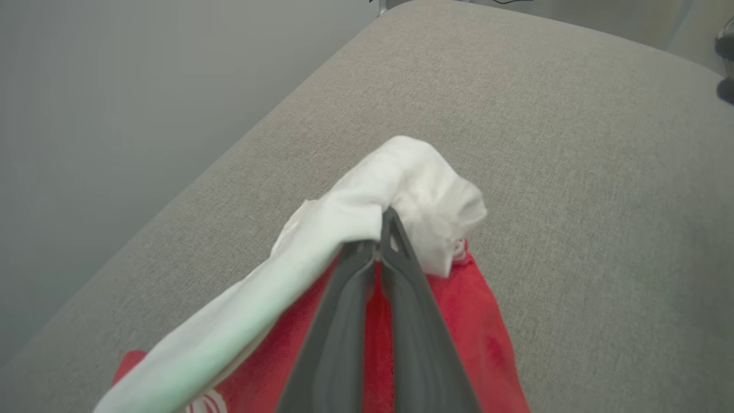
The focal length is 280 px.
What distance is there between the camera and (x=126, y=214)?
0.41m

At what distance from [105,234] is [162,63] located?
259 mm

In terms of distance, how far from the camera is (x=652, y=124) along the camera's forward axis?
258 mm

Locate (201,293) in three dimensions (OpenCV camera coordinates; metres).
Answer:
(-0.121, 0.071, 0.204)

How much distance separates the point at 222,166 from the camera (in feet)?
0.95

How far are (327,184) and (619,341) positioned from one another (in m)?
0.23

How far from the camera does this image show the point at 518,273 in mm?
192

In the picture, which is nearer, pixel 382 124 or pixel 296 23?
pixel 382 124

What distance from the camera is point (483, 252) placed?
0.20 m

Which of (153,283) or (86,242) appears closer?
(153,283)

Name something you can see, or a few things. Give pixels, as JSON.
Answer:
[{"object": "garment", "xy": [402, 177]}]

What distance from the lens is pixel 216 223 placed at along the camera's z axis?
9.46 inches

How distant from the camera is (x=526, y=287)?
187mm

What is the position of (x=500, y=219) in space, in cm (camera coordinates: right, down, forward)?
(10.4, 1.7, 21.4)

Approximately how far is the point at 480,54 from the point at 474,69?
0.117 feet

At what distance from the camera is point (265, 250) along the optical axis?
0.22 metres

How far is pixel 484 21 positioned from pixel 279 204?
38.1 centimetres

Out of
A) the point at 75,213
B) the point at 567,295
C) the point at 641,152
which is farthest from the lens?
the point at 75,213
